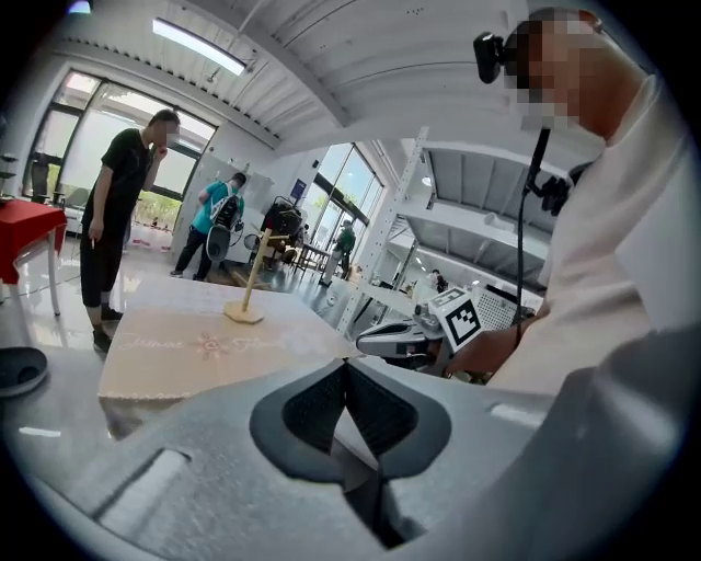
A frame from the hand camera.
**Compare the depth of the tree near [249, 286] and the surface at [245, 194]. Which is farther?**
the surface at [245, 194]

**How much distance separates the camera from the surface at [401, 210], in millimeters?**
about 740 mm

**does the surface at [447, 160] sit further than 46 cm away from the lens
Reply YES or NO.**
YES

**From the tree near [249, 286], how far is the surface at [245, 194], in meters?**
about 2.977 m

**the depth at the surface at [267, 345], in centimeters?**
about 47.5 cm

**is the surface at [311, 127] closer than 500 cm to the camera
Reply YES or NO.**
YES

